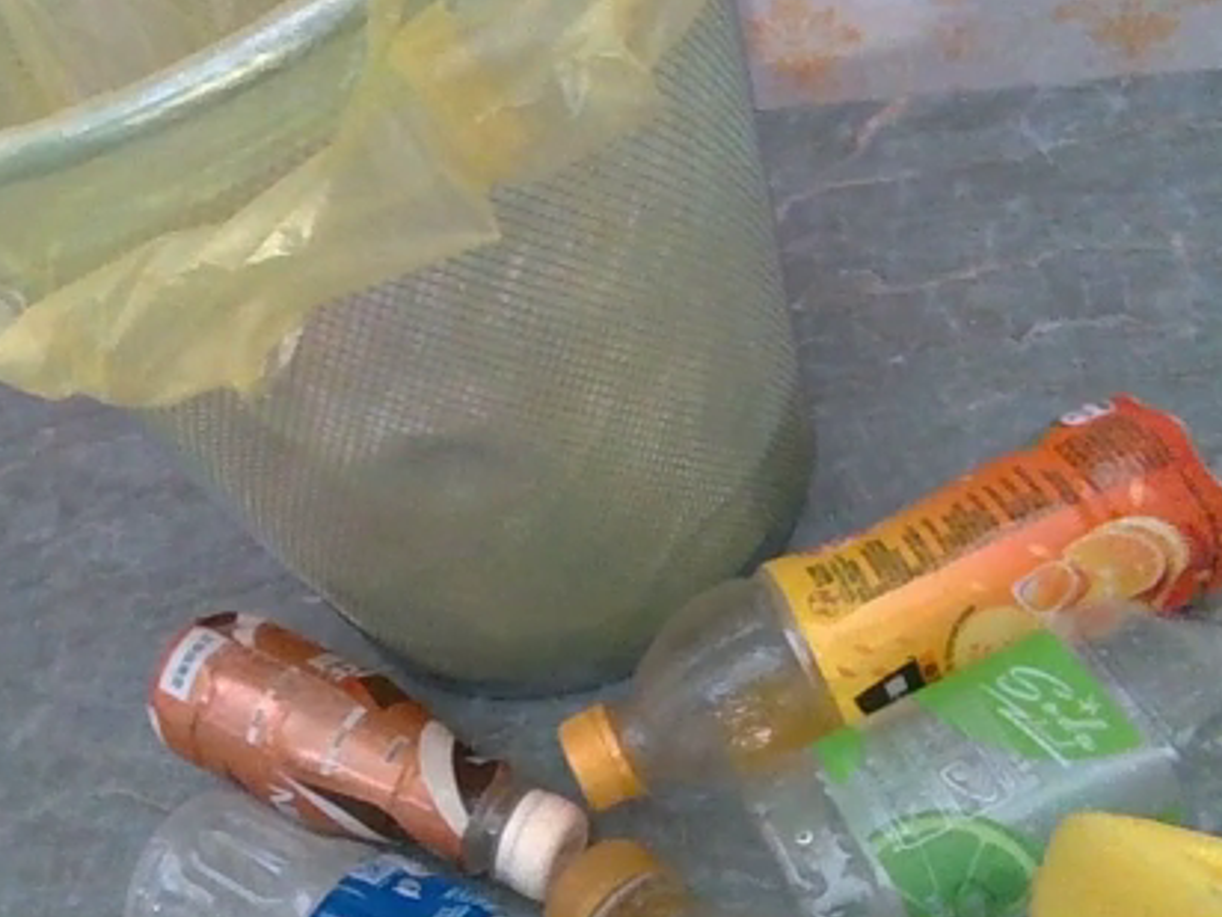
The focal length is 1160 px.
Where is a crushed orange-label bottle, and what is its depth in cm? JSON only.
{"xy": [1092, 520], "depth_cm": 32.6}
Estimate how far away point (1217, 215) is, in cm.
44.3
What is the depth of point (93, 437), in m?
0.648
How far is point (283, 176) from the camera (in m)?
0.243
